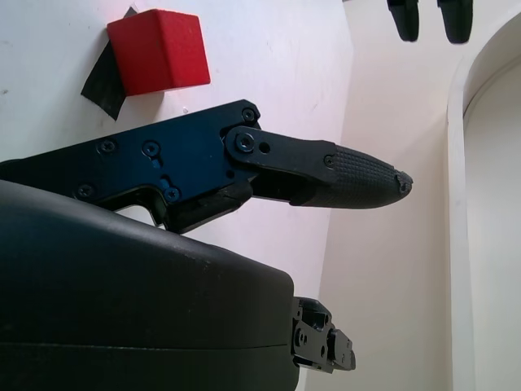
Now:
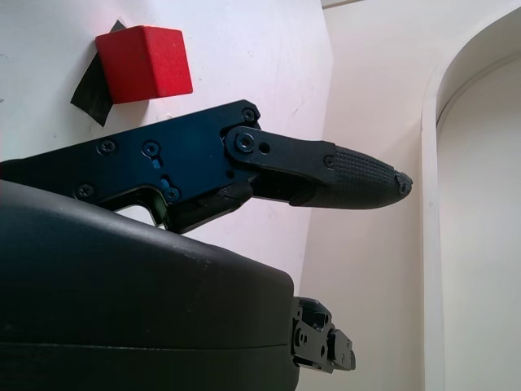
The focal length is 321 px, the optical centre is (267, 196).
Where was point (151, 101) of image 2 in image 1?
[166, 93]
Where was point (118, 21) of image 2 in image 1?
[131, 8]
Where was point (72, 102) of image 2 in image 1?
[82, 93]
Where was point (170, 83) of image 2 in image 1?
[186, 73]
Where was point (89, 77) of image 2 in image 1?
[100, 68]
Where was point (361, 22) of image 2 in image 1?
[380, 13]
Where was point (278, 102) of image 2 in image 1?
[296, 96]
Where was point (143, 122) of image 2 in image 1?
[157, 116]
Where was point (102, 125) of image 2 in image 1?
[114, 118]
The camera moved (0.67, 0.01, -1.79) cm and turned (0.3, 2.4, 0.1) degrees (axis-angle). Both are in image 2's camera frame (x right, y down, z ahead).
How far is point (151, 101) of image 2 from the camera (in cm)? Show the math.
In image 1: (166, 93)
Lens distortion: small
Corrected for the turn = (166, 93) rotated by (-0.3, -2.4, -0.1) degrees = (151, 94)
Parallax in y = 94 - 101 = -7 px, too small to triangulate
Depth by eye: about 27.7 cm
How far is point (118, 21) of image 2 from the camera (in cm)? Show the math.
In image 1: (131, 8)
Lens distortion: small
Corrected for the turn = (131, 8) rotated by (-0.3, -2.4, -0.1) degrees = (115, 7)
Parallax in y = 7 - 21 = -14 px
Pixels from centre = 7 - 196 = -189 px
Depth = (focal length * move down - pixels from centre * move ahead) / parallax = (321 * 0.01 - (-189) * (-1.79)) / (-14) = (3.21 - 338.31) / (-14) = -335.1 / (-14) = 23.9 cm
